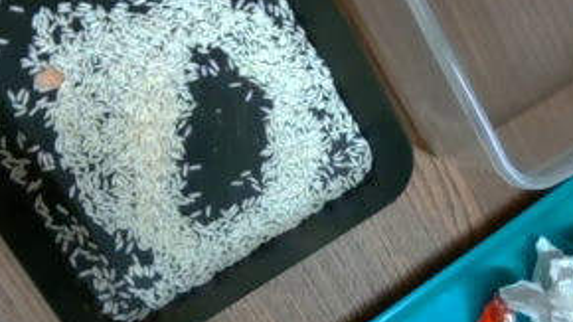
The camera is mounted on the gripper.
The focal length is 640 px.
If I drew a straight line from the surface at (x=70, y=265) to the surface at (x=459, y=172), how long would it be?
=> about 21.8 cm
If I drew a straight line from the surface at (x=342, y=89) to the surface at (x=447, y=125), how long would it be?
=> about 5.9 cm
If I drew a straight line from the surface at (x=340, y=238) to the surface at (x=192, y=176), how long would it be?
=> about 8.8 cm
Tell me the distance from the viewpoint to the surface at (x=457, y=174).
=> about 36.7 cm
the surface at (x=447, y=125) further than 18 cm from cam
=> yes
Camera distance of the surface at (x=340, y=238)?
=> about 35.6 cm
Let me know the depth of the surface at (x=70, y=265).
=> about 33.0 cm
